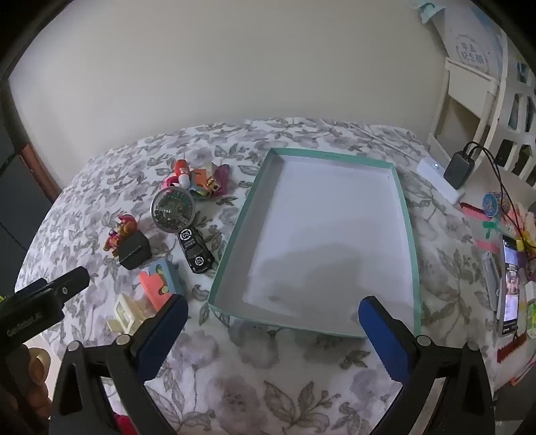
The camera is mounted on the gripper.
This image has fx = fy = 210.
1. Jaw opening for the car (m)?
0.031 meters.
2. How far are the empty teal-rimmed box at (235, 241) and the car at (195, 250) from each other (m)?
0.052 meters.
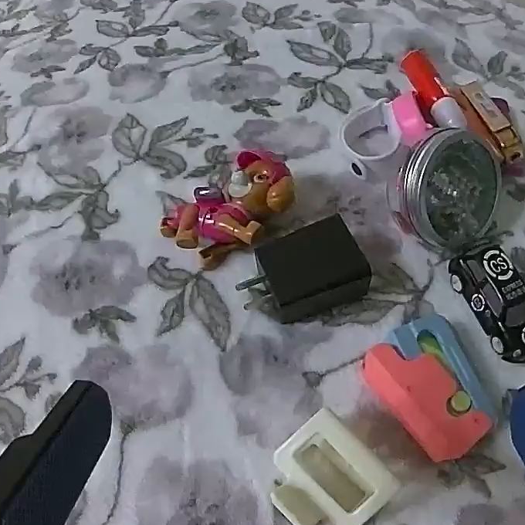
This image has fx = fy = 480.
3. Jaw opening for the black charger block (m)?
0.052 meters.
4. How far are the pink-and-blue toy at (430, 393) and the pink toy dog at (229, 210) from each other (m)?
0.141 meters.
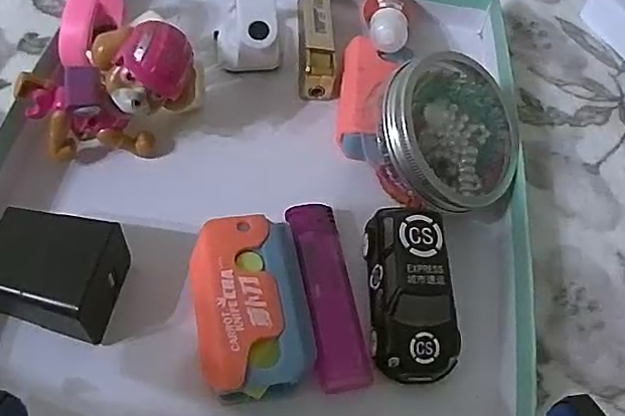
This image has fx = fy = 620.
5. Jaw opening for the orange case (m)?
0.042 meters.
6. How far are the purple lighter at (329, 299) and the black charger at (54, 275) from each other (m)?
0.105 meters.
